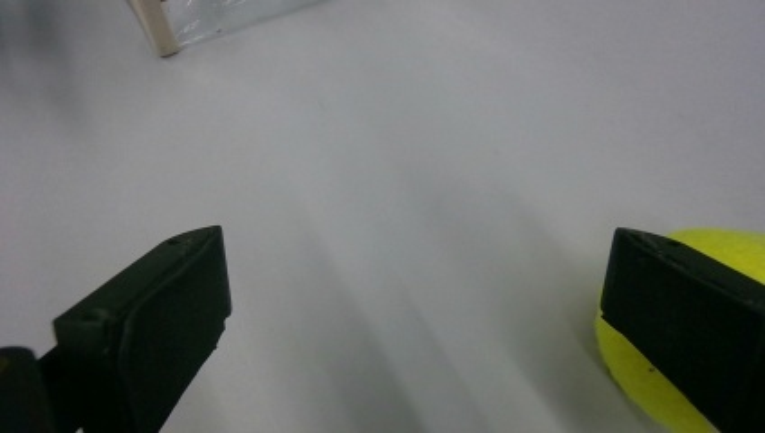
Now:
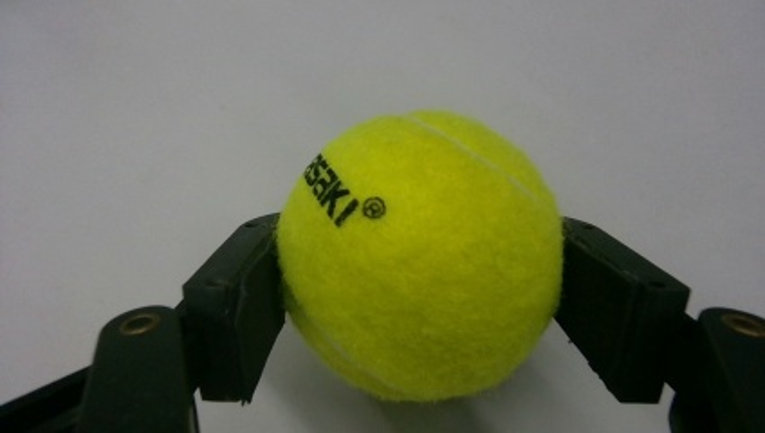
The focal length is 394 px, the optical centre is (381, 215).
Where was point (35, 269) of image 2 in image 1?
[358, 251]
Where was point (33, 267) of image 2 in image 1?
[357, 249]
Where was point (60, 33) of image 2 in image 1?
[365, 57]
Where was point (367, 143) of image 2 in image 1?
[754, 258]
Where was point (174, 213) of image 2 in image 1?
[462, 234]
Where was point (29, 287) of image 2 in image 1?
[355, 264]
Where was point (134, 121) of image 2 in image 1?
[427, 147]
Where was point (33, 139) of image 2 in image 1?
[350, 144]
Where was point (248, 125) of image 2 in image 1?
[518, 174]
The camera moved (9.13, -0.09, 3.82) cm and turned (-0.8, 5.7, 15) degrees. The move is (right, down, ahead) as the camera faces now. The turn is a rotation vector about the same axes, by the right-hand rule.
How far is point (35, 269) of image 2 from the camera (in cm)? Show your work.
Match in image 1: (358, 251)
Lens distortion: small
With the camera's turn undone = (358, 251) rotated by (0.8, -5.7, -15) degrees = (328, 256)
Disparity in x = 328 - 35 = 293 px
Pixels from centre = 328 - 381 = -53 px
Depth = (focal length * move right - pixels from centre * move ahead) / disparity = (394 * 9.13 - (-53) * 3.82) / 293 = (3597.22 - (-202.46)) / 293 = 3799.68 / 293 = 13.0 cm
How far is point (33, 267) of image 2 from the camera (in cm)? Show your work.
Match in image 1: (357, 249)
Lens distortion: small
With the camera's turn undone = (357, 249) rotated by (0.8, -5.7, -15) degrees = (327, 254)
Disparity in x = 327 - 33 = 294 px
Pixels from centre = 327 - 381 = -54 px
Depth = (focal length * move right - pixels from centre * move ahead) / disparity = (394 * 9.13 - (-54) * 3.82) / 294 = (3597.22 - (-206.28)) / 294 = 3803.5 / 294 = 12.9 cm
